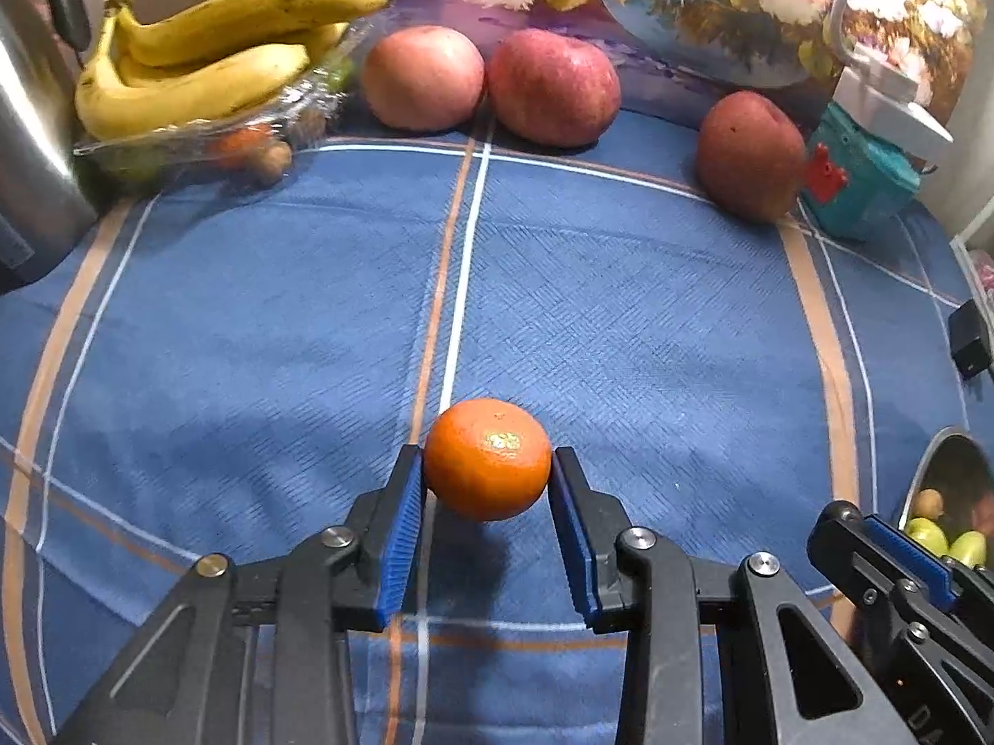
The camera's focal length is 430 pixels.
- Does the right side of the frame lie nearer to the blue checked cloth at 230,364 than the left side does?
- No.
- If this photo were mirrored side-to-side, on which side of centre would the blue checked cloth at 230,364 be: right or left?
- Right.
